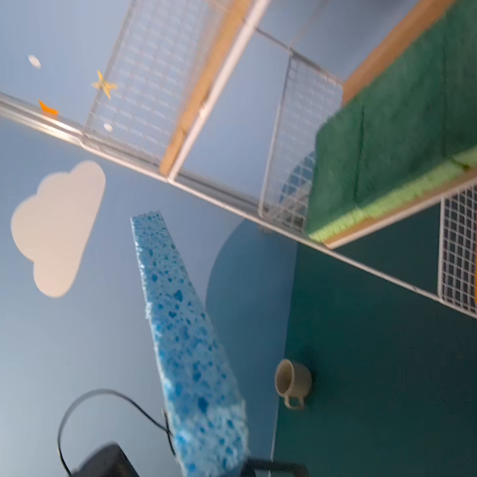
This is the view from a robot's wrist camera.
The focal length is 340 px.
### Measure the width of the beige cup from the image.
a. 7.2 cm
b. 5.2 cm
a. 7.2 cm

